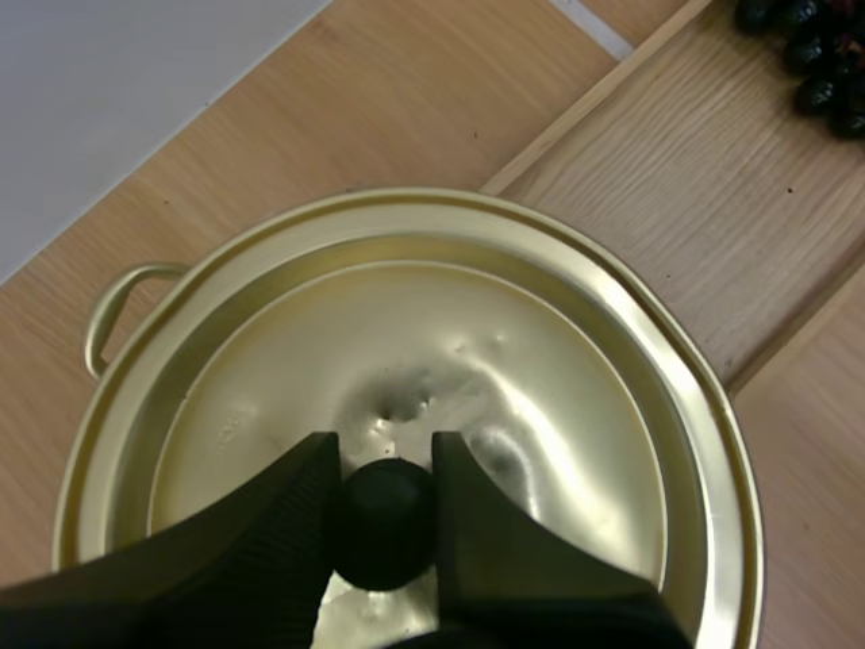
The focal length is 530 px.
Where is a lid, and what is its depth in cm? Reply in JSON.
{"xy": [385, 318], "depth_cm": 14.4}
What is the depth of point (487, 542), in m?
0.07
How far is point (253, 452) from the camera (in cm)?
14.0
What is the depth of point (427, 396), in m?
0.14
